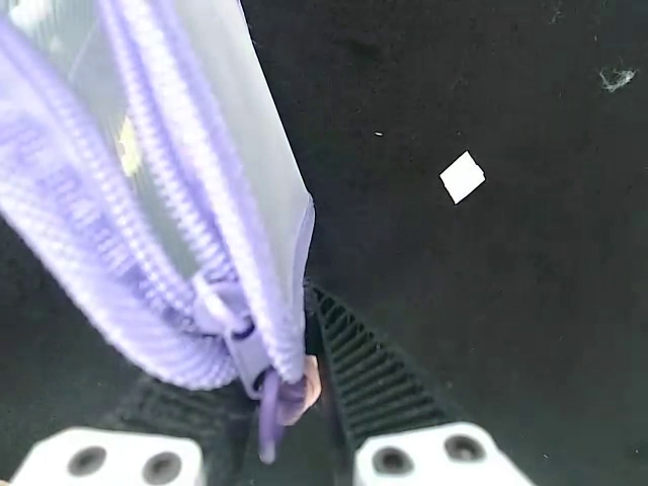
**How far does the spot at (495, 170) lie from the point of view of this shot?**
28.3 centimeters or so.

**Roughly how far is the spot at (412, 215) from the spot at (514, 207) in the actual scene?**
6.5 centimeters or so.

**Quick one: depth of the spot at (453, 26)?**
Around 26.3 centimeters.

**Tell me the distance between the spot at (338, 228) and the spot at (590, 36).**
Around 18.8 centimeters.

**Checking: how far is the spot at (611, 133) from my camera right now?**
Close to 28.4 centimeters.

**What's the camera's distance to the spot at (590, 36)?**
Depth: 27.3 centimeters.

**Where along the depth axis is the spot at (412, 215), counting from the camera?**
About 28.1 centimeters.

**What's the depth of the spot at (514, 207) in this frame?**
It's roughly 28.8 centimeters from the lens.

